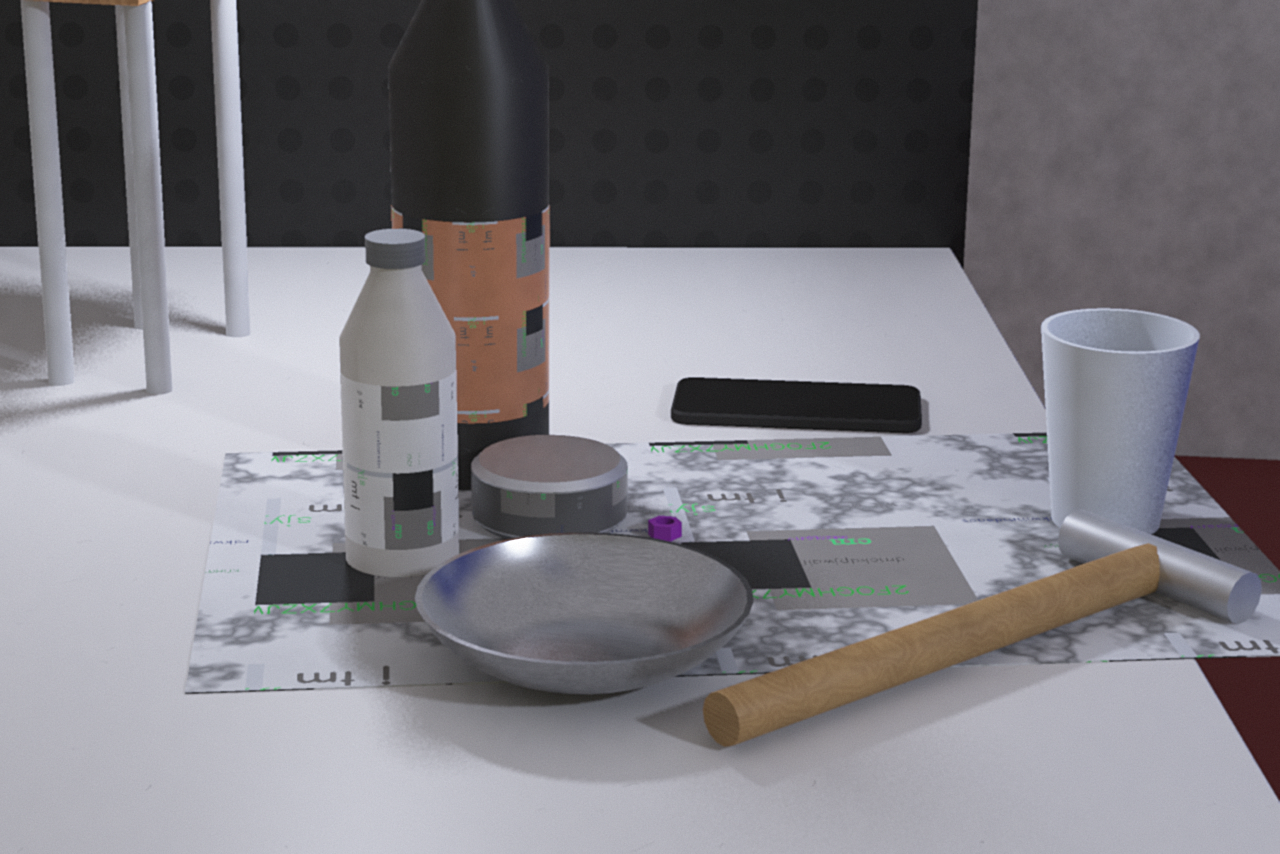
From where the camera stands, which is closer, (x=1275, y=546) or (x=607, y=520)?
(x=607, y=520)

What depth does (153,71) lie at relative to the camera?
1.471m

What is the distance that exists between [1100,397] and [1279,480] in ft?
9.224

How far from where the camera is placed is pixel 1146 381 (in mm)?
1270

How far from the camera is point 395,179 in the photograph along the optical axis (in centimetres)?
134.0

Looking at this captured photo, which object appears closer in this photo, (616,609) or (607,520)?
(616,609)

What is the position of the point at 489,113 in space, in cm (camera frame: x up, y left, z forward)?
(16.8, 8.1, 130.4)

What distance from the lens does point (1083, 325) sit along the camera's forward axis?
1337mm

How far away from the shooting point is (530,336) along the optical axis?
53.53 inches

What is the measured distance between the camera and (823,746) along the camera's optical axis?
1074 mm

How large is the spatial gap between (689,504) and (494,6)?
293 mm

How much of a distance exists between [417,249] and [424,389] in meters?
0.070

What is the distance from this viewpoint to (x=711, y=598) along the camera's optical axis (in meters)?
1.177

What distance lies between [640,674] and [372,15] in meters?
0.870

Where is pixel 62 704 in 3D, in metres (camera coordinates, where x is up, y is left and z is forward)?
(-0.126, 0.262, 1.107)

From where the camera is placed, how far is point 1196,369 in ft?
13.221
